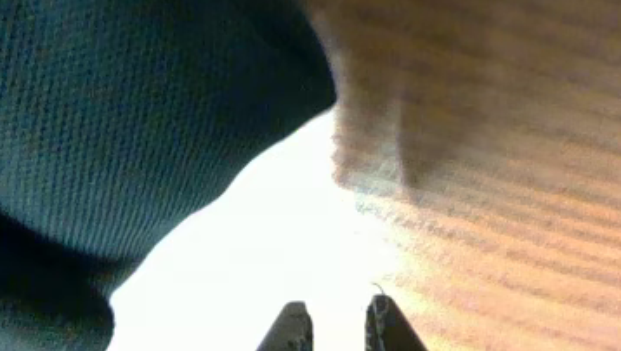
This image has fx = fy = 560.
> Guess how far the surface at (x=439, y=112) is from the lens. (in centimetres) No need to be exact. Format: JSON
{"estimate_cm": 10}
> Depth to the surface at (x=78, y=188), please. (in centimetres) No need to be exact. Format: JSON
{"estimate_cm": 8}
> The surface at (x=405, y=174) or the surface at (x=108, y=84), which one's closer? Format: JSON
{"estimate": "surface at (x=108, y=84)"}
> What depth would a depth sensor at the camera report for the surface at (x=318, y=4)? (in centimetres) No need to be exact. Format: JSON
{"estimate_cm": 9}
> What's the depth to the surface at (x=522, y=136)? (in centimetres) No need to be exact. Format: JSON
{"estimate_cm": 10}
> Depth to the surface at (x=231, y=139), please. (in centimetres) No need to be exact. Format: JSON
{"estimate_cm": 8}
